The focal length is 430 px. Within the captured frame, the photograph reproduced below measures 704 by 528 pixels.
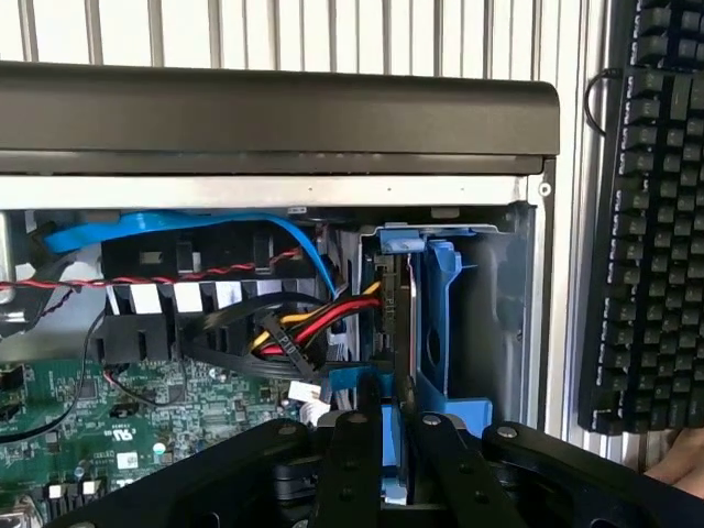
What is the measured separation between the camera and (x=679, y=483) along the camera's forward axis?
0.357 meters

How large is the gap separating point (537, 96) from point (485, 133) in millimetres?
27

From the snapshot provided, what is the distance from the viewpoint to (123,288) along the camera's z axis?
0.701ft

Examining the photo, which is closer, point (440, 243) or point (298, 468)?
point (298, 468)

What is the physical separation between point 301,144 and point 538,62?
0.915ft

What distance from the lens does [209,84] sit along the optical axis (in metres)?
0.147

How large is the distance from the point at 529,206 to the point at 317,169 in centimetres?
8.5

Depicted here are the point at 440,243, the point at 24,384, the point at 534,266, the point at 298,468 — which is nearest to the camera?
the point at 298,468

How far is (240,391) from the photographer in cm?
31.2

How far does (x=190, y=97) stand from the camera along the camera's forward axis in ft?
0.474

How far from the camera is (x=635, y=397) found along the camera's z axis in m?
0.349

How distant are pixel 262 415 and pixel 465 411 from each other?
178 mm

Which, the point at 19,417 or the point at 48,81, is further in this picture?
the point at 19,417

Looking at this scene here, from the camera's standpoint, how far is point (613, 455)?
0.389 metres

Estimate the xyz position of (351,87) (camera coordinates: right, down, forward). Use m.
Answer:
(0.000, -0.065, 0.154)

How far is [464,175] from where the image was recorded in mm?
163

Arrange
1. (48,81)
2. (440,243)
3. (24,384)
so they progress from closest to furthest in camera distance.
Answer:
(48,81), (440,243), (24,384)

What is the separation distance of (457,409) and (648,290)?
24.5 centimetres

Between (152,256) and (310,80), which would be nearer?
(310,80)

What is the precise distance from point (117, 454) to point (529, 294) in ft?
0.974

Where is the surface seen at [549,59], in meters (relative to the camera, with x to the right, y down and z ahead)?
(0.157, -0.166, 0.340)

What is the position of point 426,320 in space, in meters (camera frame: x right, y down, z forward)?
(0.040, 0.028, 0.232)

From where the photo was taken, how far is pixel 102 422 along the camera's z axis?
300 millimetres
